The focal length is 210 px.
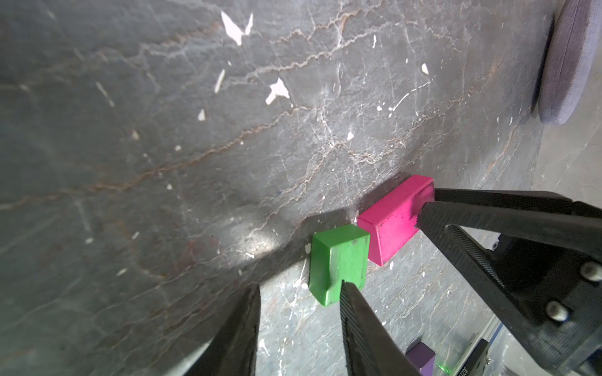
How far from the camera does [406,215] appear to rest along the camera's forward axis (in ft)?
0.418

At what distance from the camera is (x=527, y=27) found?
0.753 feet

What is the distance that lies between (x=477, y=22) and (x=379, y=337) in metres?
0.225

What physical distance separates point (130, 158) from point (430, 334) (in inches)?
11.71

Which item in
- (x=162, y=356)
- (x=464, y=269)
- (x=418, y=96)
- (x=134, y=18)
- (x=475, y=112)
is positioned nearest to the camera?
(x=134, y=18)

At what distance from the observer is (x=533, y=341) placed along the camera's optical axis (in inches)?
3.70

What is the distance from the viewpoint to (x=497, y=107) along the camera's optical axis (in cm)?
22.2

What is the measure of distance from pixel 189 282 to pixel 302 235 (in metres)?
0.051

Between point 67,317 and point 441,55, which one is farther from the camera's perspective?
point 441,55

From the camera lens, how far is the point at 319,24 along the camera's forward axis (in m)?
0.090

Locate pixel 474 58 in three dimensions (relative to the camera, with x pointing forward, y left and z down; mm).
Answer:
(175, -145, -94)

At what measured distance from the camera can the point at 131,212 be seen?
65 millimetres

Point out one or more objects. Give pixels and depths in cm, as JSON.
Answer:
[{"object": "magenta block", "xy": [391, 224], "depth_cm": 11.9}, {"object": "green block", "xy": [338, 257], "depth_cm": 10.0}]

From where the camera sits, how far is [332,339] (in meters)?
0.134

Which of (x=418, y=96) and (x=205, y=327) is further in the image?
(x=418, y=96)

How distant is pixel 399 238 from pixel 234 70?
121 mm

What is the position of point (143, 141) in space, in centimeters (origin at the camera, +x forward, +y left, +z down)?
(6.4, 4.8, -1.1)

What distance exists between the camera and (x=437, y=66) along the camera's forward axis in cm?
14.6
